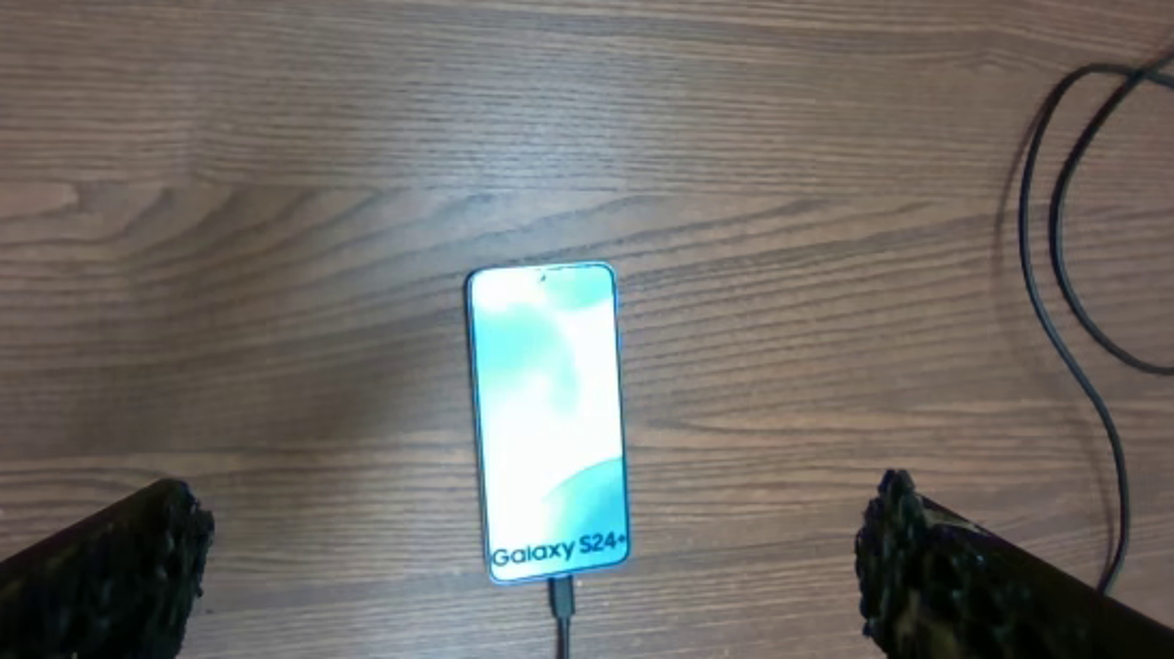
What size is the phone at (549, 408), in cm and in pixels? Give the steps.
Real size: about 15.6 cm
Opposite edges: (539, 267), (562, 573)
Size in pixels = sqrt((562 - 539)^2 + (573 - 267)^2) = 307 px
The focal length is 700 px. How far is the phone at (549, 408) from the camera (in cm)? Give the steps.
Depth = focal length * real size / size in pixels = 700 * 15.6 / 307 = 35.6 cm
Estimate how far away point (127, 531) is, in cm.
8.0
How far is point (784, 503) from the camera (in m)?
0.391
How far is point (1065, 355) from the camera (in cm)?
40.5
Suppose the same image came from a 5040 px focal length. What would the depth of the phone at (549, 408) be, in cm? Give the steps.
Depth = focal length * real size / size in pixels = 5040 * 15.6 / 307 = 256.1 cm
